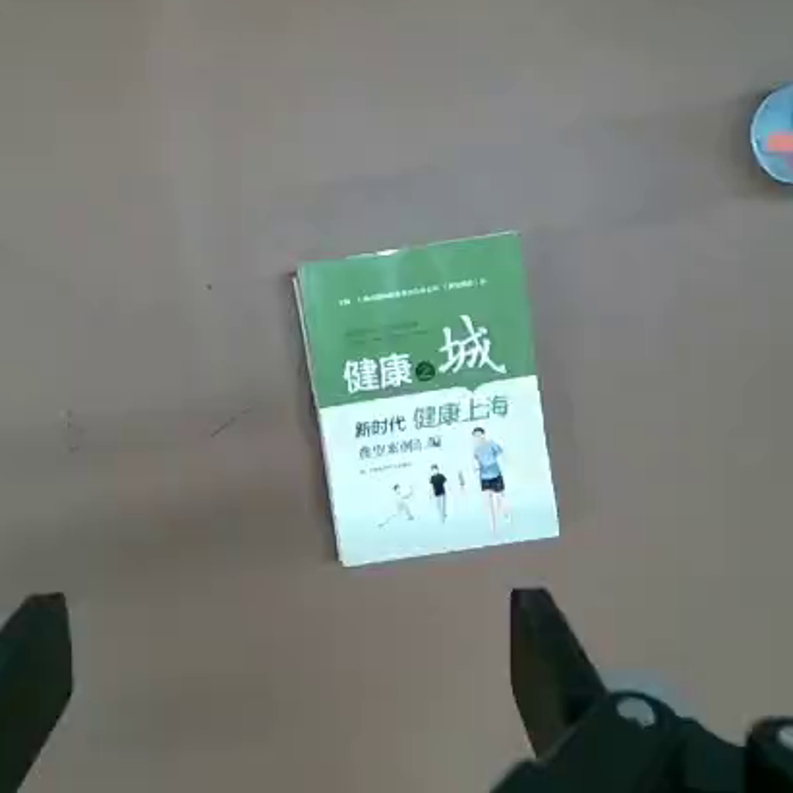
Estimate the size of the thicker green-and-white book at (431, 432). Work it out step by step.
True size: about 23.9 cm
Edges: (405, 249), (449, 551)
Size in the image = sqrt((449 - 405)^2 + (551 - 249)^2) = 305 px
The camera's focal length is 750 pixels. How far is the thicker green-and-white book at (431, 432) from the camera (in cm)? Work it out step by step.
Distance = focal length * true size / size in the image = 750 * 23.9 / 305 = 58.8 cm
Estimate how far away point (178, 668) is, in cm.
62.6
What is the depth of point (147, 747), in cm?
62.7
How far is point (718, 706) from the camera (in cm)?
63.8
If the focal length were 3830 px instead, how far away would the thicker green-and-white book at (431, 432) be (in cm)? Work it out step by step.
Distance = focal length * true size / size in the image = 3830 * 23.9 / 305 = 300.1 cm
